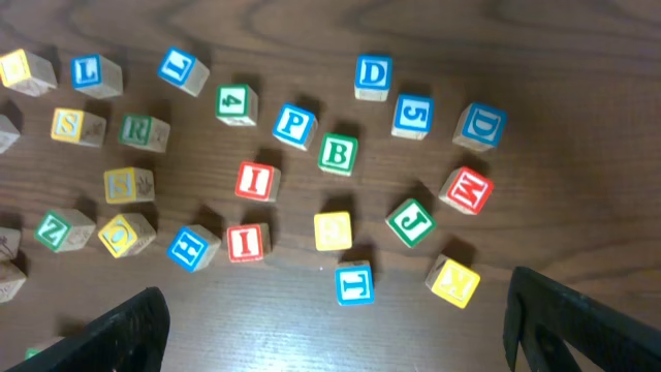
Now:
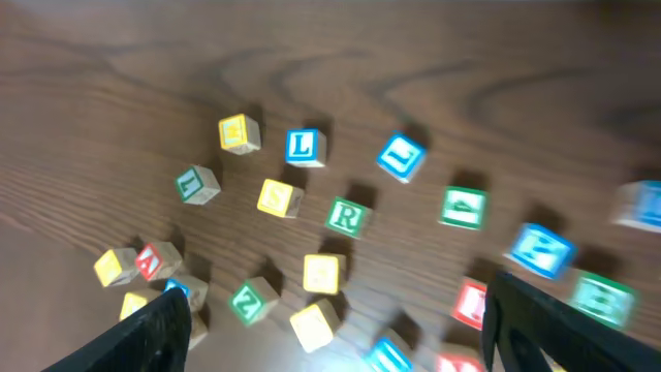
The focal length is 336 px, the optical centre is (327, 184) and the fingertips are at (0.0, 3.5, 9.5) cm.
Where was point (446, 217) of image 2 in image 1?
[221, 112]
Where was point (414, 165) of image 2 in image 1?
[189, 73]
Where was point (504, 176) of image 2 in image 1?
[274, 76]
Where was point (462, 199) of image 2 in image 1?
[230, 94]
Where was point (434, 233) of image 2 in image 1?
[224, 134]
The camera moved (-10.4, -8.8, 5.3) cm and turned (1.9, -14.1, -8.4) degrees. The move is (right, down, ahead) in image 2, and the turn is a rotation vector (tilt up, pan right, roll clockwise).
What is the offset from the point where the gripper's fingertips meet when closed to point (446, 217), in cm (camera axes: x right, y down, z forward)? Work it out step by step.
Same point in image 1: (221, 112)
Lens distortion: small
Corrected for the turn = (221, 112) rotated by (-1.9, 14.1, 8.4) degrees = (317, 118)
Parallax in x = 317 - 446 = -129 px
Pixels from centre = 317 - 327 = -10 px
Depth = (focal length * move right - pixels from centre * move ahead) / parallax = (336 * (-10.4) - (-10) * 5.3) / (-129) = (-3494.4 - (-53)) / (-129) = -3441.4 / (-129) = 26.7 cm
Right of the camera = (x - centre x) * depth / focal length = (446 - 327) * 26.7 / 336 = 9.5 cm
Down from the camera = (y - centre y) * depth / focal length = (217 - 184) * 26.7 / 336 = 2.6 cm
From the fingertips = (right, down, depth) - fingertips = (9.5, 2.6, 26.7) - (0.0, 3.5, 9.5) = (9.5, -0.9, 17.2) cm
If I closed now, would that point be between the fingertips? no
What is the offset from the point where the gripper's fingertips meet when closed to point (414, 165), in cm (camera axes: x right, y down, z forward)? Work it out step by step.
Same point in image 1: (189, 73)
Lens distortion: small
Corrected for the turn = (189, 73) rotated by (-1.9, 14.1, 8.4) degrees = (294, 80)
Parallax in x = 294 - 414 = -120 px
Pixels from centre = 294 - 327 = -33 px
Depth = (focal length * move right - pixels from centre * move ahead) / parallax = (336 * (-10.4) - (-33) * 5.3) / (-120) = (-3494.4 - (-174.9)) / (-120) = -3319.5 / (-120) = 27.7 cm
Right of the camera = (x - centre x) * depth / focal length = (414 - 327) * 27.7 / 336 = 7.2 cm
Down from the camera = (y - centre y) * depth / focal length = (165 - 184) * 27.7 / 336 = -1.6 cm
From the fingertips = (right, down, depth) - fingertips = (7.2, -1.6, 27.7) - (0.0, 3.5, 9.5) = (7.2, -5.1, 18.2) cm
If I closed now, would that point be between the fingertips? no
